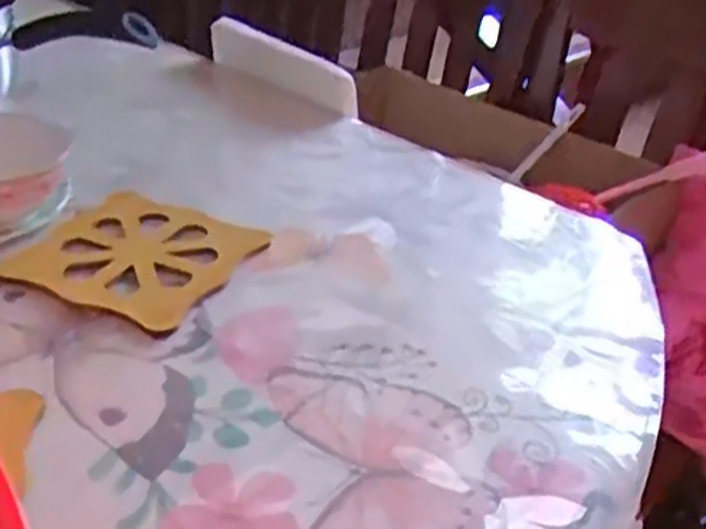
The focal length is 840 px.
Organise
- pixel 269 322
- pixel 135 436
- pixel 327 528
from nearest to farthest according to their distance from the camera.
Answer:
pixel 327 528, pixel 135 436, pixel 269 322

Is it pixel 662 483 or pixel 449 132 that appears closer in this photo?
pixel 662 483

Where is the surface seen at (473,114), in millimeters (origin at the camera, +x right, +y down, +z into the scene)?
(171, -213, 1187)

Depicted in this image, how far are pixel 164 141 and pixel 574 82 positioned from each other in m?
0.808

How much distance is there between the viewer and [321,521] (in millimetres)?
403

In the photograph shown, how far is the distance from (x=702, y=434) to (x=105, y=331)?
2.563 feet

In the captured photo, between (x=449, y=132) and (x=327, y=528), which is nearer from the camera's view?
(x=327, y=528)

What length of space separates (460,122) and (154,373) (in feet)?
2.709

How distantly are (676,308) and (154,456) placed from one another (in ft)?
2.361

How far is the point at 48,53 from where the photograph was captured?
0.860 metres

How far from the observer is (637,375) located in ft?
1.709

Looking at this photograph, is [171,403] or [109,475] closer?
[109,475]

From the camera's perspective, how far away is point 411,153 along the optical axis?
757mm

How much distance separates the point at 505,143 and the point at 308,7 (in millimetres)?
460

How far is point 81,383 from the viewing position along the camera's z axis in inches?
18.62

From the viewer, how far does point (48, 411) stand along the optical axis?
0.449 meters

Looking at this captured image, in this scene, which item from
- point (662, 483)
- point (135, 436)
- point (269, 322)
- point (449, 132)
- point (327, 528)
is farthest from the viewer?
point (449, 132)

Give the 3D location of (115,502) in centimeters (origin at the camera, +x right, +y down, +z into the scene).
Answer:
(-11.6, 11.6, 40.8)

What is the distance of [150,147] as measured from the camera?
733 mm

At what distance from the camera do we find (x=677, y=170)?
40.51 inches

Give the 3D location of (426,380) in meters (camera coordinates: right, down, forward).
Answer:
(0.044, 0.069, 0.502)

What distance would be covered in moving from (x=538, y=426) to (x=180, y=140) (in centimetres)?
41.4

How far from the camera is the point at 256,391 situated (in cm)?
47.7
